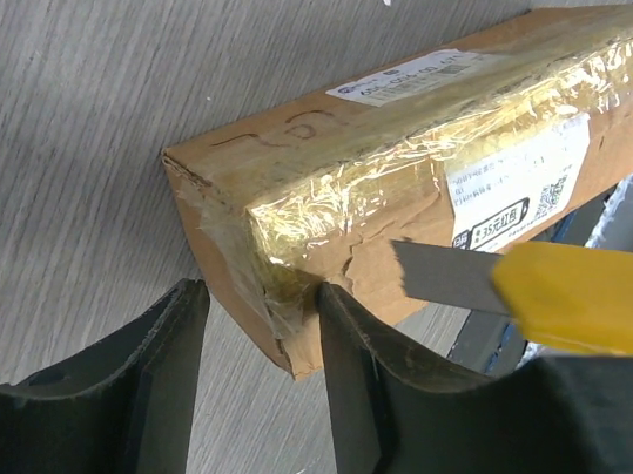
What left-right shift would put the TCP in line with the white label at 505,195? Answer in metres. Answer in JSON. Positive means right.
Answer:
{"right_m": 0.090}
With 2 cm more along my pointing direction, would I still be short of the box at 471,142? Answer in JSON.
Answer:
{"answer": true}
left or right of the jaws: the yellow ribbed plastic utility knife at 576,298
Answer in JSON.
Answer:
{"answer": "right"}
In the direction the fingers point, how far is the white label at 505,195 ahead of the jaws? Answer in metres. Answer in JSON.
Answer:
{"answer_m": 0.037}
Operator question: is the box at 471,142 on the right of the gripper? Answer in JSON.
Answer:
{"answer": true}
